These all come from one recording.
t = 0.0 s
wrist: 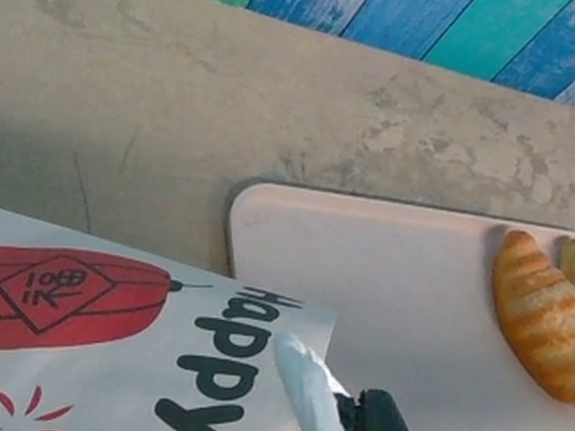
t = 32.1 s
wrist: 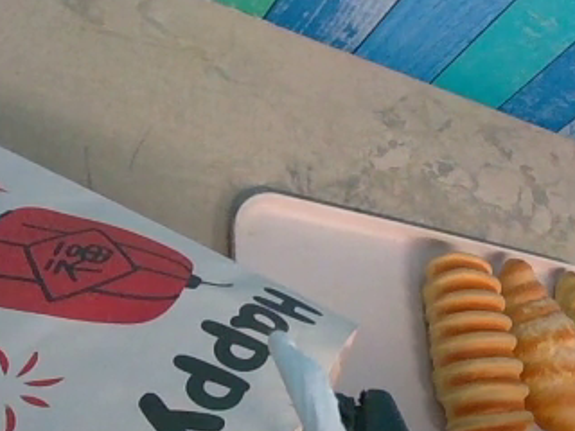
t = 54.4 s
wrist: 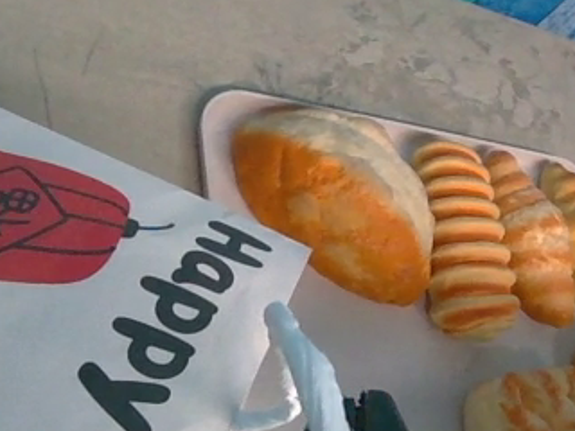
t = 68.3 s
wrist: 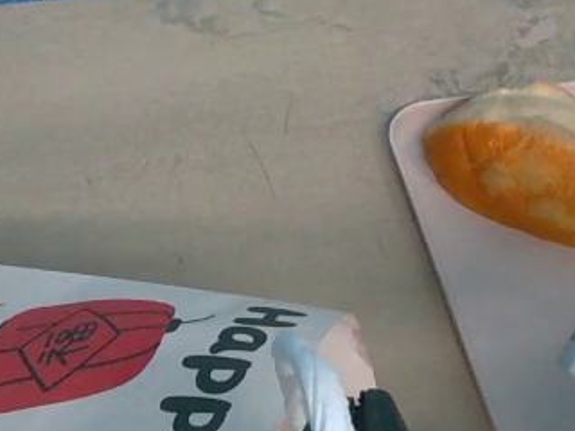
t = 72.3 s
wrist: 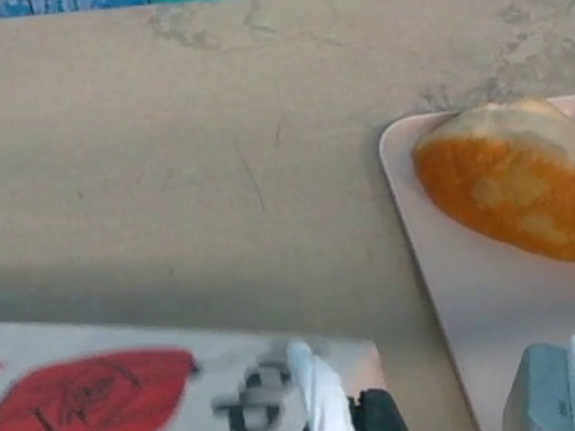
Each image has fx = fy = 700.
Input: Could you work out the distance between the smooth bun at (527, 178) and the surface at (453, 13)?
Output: About 240 mm.
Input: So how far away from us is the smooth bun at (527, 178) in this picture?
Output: About 402 mm.
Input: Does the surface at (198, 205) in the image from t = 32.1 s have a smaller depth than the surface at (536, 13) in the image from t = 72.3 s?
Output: Yes.
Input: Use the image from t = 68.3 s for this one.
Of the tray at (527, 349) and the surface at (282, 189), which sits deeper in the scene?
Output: The surface at (282, 189).
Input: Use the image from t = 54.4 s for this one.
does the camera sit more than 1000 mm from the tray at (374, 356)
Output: No.
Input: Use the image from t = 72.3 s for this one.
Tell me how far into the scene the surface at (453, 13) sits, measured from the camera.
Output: About 588 mm.
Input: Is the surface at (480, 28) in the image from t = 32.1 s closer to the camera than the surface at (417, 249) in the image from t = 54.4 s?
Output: No.
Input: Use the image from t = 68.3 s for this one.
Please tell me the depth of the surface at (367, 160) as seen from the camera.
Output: About 469 mm.
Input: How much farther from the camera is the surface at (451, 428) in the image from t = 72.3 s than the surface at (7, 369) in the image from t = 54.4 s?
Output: 229 mm.
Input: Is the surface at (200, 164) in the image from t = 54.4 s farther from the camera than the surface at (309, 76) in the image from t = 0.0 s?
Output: No.
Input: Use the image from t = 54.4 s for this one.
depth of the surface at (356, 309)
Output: About 436 mm.
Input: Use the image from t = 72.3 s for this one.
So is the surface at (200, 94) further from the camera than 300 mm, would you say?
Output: Yes.
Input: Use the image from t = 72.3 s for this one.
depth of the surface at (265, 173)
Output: About 475 mm.
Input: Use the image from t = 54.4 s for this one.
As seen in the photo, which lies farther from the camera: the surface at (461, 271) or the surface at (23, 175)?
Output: The surface at (461, 271).
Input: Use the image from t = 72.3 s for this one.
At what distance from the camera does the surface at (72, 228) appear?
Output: About 449 mm.
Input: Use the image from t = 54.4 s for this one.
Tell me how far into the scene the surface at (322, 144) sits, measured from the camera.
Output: About 408 mm.
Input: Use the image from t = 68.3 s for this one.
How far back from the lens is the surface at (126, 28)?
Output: About 555 mm.
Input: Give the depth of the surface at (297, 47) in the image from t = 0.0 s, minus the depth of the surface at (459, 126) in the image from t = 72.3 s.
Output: 150 mm.
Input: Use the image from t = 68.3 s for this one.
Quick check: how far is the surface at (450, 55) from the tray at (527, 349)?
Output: About 252 mm.
